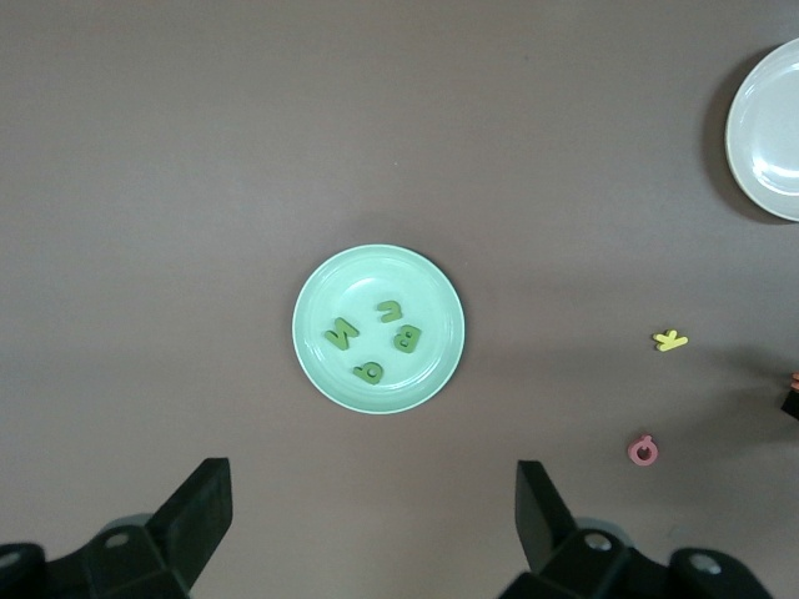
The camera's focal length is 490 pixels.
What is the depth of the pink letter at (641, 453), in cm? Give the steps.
Actual size ~ 3.6 cm
Opposite edges: (633, 462), (654, 440)
Size in the image = sqrt((654 - 633)**2 + (462 - 440)**2) = 30 px
Distance = focal length * actual size / size in the image = 490 * 3.6 / 30 = 58.8 cm
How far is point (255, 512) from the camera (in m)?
0.621
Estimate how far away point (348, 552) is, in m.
0.624
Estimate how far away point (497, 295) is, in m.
0.576
